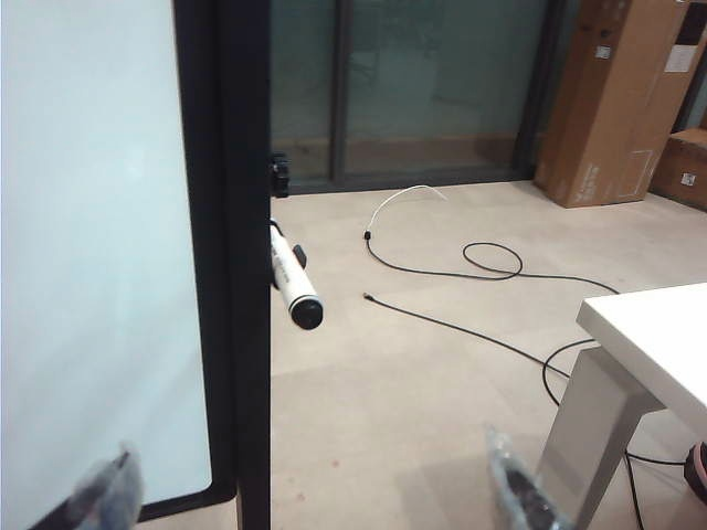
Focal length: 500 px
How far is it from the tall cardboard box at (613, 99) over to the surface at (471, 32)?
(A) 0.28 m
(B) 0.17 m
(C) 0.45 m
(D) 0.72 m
D
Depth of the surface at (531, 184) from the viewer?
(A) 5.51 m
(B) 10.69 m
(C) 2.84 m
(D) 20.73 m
C
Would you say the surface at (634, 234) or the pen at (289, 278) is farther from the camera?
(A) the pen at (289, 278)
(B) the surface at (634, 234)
B
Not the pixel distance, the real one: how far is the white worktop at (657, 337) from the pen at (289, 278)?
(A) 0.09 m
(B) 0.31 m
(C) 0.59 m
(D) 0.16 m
B
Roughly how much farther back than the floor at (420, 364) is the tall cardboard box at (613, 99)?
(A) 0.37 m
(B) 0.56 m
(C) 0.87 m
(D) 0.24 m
C
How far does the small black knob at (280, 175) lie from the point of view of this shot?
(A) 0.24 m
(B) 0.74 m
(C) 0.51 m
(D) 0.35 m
A
